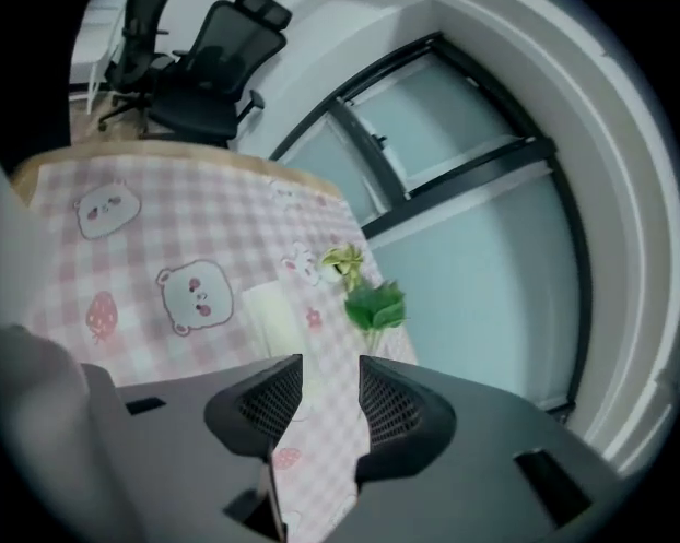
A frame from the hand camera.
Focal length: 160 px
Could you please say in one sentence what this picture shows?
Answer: It shows a wide-angle view from a gripper over a table with a patterned cloth and some greenery, in a room with office chairs and a large window.
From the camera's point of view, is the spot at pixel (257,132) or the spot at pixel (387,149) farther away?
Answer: Farther: the spot at pixel (257,132)
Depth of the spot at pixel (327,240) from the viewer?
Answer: 0.389 m or so.
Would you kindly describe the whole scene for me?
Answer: A gripper with two dark, textured fingers reaches over a table covered with a pink and white checked cloth printed with cartoon animals and strawberries. Some green leaves and a yellowish-green, flower-like item are near the table's edge, along with a pale rectangular item lying on the cloth. Office chairs stand beyond the table, and a dark-framed window is to the right.
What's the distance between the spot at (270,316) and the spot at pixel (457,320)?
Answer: Estimated: 1.023 m.
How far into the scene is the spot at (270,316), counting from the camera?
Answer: It's 0.210 m away.
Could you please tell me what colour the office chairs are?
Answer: Black.
